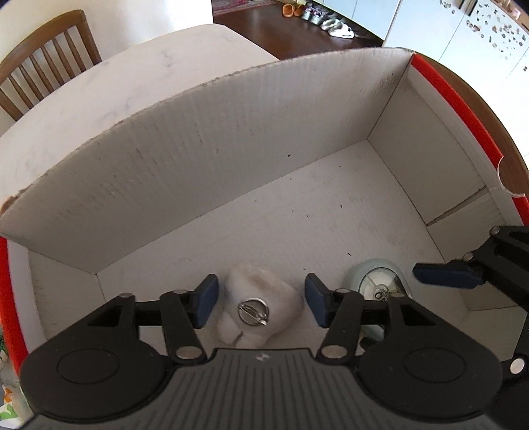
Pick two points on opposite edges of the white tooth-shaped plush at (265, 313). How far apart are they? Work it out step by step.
Actual size: about 4.4 cm
Endpoints: (224, 299), (291, 323)
Size in pixels = sqrt((291 - 224)^2 + (323 - 299)^2) = 71 px
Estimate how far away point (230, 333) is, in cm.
14.1
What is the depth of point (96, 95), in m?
0.239
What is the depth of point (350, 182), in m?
0.201
